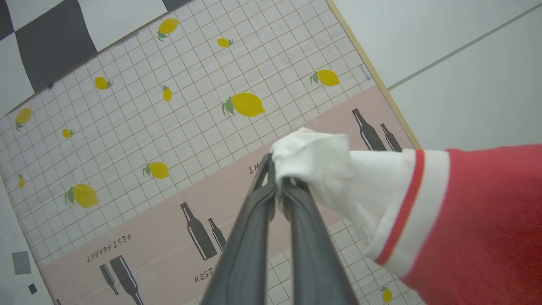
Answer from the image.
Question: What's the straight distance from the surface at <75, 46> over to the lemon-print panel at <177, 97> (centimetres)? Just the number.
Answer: 40.4

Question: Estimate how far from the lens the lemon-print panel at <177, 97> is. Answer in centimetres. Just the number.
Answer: 66.2

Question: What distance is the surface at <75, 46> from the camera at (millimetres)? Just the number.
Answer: 665

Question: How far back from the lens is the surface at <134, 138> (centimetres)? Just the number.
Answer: 65.9

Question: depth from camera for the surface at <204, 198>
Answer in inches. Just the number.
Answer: 25.0

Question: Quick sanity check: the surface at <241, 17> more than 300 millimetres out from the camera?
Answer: Yes

